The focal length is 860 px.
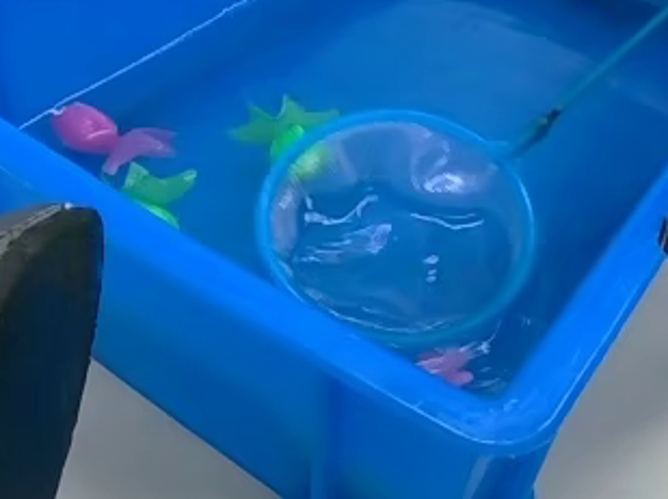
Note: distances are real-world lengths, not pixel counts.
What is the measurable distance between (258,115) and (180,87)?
0.096 ft

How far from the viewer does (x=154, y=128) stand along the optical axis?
0.943 ft

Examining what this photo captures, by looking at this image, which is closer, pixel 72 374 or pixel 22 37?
pixel 72 374

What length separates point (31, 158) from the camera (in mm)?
174

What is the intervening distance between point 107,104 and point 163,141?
0.021 metres

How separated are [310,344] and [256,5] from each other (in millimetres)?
205

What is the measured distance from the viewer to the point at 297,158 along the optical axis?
0.241 m

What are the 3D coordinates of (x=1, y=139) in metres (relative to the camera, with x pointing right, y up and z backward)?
(-0.070, 0.023, -0.177)

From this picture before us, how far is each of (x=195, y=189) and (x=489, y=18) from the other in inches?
6.61

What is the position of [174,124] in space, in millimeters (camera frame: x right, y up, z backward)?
(-56, 43, -292)

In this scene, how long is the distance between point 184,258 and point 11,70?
0.410 feet

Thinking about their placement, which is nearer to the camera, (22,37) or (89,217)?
(89,217)

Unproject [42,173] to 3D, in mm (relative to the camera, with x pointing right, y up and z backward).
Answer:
(-59, 15, -171)

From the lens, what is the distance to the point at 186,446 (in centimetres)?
21.9

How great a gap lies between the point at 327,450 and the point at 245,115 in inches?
6.23

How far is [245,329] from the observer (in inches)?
6.44

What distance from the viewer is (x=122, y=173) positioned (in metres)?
0.266

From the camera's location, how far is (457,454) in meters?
0.150

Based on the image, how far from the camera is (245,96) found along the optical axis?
1.022ft

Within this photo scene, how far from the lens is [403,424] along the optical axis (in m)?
0.153
